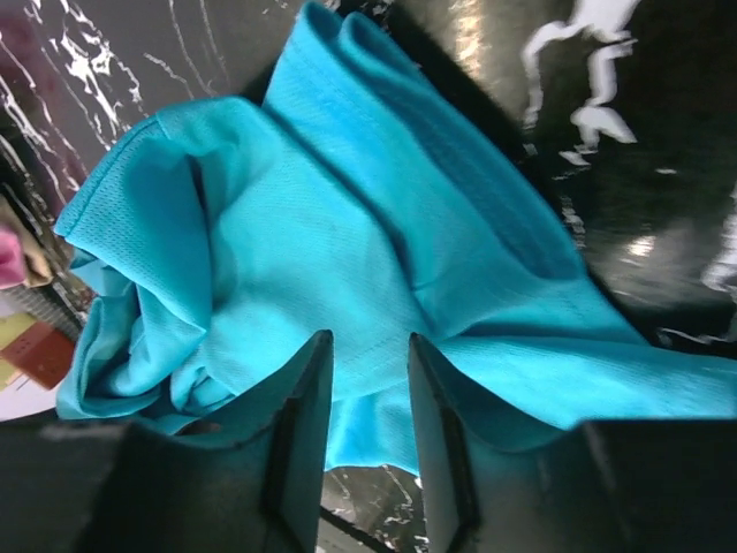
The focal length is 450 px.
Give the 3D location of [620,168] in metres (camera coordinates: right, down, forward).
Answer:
(0.061, -0.028, 0.111)

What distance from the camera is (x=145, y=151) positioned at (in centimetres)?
16.3

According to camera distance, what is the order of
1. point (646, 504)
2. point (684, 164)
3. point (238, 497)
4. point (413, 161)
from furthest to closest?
point (413, 161)
point (684, 164)
point (238, 497)
point (646, 504)

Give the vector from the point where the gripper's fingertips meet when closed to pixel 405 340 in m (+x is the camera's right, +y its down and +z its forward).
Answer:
(0.013, 0.002, 0.011)

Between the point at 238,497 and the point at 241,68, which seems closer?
the point at 238,497

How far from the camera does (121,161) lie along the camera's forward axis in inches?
6.28

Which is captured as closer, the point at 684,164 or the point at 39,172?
the point at 684,164

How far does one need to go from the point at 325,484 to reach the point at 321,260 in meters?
0.32

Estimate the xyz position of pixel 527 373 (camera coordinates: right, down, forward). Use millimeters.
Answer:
(53, 31, 153)

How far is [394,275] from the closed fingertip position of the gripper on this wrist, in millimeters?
23

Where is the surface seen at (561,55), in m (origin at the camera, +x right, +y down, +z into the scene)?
(0.043, -0.052, 0.103)

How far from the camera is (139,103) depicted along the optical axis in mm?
199

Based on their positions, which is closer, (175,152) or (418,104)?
(418,104)

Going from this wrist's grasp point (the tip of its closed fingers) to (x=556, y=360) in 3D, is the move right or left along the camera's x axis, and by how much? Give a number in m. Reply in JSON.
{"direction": "right", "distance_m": 0.061}

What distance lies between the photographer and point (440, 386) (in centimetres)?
9.6

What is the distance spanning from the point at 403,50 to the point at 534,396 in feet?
0.39

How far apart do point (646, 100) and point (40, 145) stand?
1.085 ft

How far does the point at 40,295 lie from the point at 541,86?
0.59m

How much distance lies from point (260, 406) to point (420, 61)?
0.317 feet

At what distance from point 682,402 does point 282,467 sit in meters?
0.12

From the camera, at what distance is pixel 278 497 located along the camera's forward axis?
0.07 meters

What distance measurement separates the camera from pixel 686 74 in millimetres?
93

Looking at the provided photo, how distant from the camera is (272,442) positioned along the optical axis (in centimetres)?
6.4

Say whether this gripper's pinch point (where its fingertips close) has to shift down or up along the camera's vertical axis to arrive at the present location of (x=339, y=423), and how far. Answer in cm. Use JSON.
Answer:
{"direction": "down", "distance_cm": 5.7}

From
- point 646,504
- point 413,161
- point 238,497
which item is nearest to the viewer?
point 646,504

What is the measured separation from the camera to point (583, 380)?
5.66 inches

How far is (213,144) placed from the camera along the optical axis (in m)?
0.16
